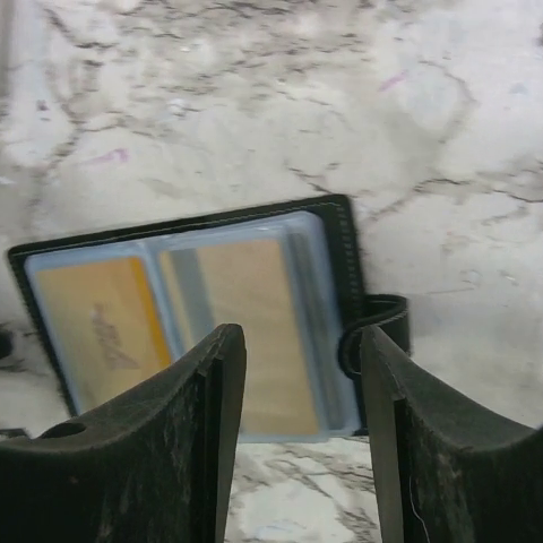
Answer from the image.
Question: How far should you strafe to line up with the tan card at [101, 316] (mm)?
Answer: 90 mm to the left

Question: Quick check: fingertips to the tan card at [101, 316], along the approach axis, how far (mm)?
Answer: 43 mm

